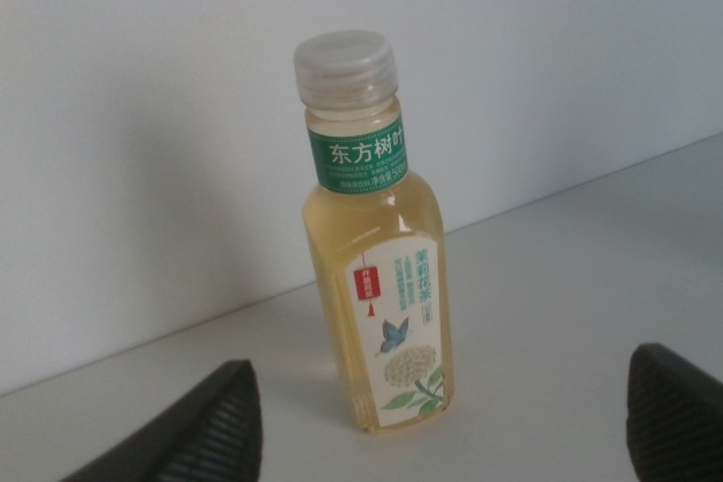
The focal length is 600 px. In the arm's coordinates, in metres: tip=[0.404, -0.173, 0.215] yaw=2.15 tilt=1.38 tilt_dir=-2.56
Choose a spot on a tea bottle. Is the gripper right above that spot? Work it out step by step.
Tea bottle: pixel (372, 241)
Where the gripper would land: below the image
Error right in the image ≈ -0.030 m
Error up in the image ≈ 0.130 m
Image right, in the arm's axes = (cos(yaw), sin(yaw)) = (cos(2.15), sin(2.15)) = (-0.547, 0.837)
Image up, in the arm's axes = (-sin(yaw), cos(yaw)) = (-0.837, -0.547)
Move = error right × image right + error up × image up = -0.030 × (-0.547, 0.837) + 0.130 × (-0.837, -0.547) = (-0.092, -0.096) m
New position = tip + move = (0.404, -0.173) + (-0.092, -0.096) = (0.312, -0.269) m
Distance to move = √((-0.092)² + (-0.096)²) = 0.133 m
Lined up (within 0.02 m)? 0.133 ≥ 0.02, so no
